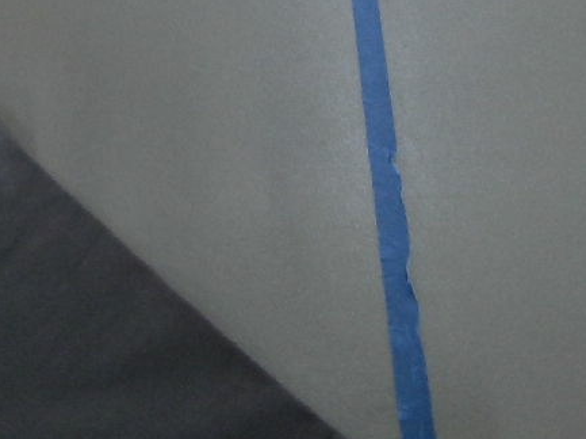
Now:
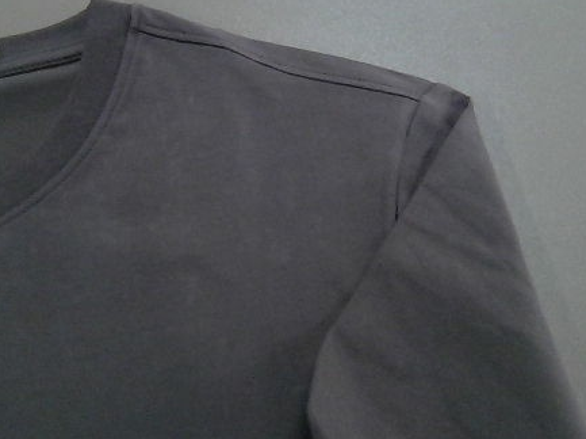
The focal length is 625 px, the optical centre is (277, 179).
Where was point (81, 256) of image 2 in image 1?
out of view
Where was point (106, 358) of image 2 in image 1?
out of view
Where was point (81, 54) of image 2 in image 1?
out of view
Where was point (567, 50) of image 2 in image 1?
[119, 40]
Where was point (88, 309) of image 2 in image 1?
out of view
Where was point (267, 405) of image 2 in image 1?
out of view
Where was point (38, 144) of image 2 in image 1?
out of view
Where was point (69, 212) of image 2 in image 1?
out of view
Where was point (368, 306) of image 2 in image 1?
out of view
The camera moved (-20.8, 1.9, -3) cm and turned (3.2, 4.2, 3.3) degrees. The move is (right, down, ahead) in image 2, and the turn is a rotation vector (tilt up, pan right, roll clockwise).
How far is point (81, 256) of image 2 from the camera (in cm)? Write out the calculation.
Same point in image 1: out of view, so can't triangulate
Depth ~ 23.4 cm
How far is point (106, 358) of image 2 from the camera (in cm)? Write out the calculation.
Same point in image 1: out of view, so can't triangulate
Depth ~ 21.7 cm
